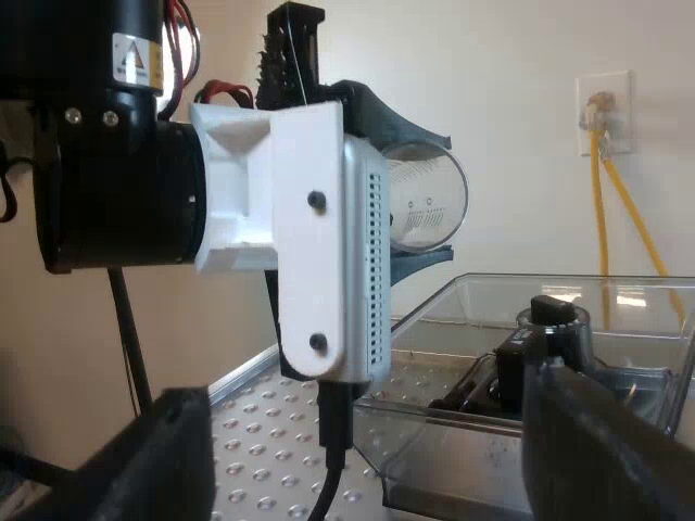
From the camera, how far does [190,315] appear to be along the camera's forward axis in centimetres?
161.4

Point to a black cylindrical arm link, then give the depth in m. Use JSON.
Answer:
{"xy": [109, 195], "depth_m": 0.231}

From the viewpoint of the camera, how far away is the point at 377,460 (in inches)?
10.96

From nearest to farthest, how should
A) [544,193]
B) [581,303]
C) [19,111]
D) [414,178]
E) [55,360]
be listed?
[19,111], [414,178], [581,303], [544,193], [55,360]

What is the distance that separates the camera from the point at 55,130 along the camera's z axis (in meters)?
0.224

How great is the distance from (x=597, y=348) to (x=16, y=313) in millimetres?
2076

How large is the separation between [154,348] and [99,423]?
46.0cm

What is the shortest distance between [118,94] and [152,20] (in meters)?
0.031

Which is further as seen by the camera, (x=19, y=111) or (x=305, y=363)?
(x=19, y=111)

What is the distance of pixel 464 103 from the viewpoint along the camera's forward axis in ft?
3.730

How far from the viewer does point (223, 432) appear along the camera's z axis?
37.4 centimetres

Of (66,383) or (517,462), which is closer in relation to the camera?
(517,462)

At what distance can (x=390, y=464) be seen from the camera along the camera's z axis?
0.905 ft

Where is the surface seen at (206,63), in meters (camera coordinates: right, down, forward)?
(-0.321, -0.447, 1.422)

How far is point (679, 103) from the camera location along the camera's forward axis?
0.959m

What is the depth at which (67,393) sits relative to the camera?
2052 mm

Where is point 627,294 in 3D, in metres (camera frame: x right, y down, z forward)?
(0.141, 0.011, 0.348)

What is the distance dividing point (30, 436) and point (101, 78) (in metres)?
2.371
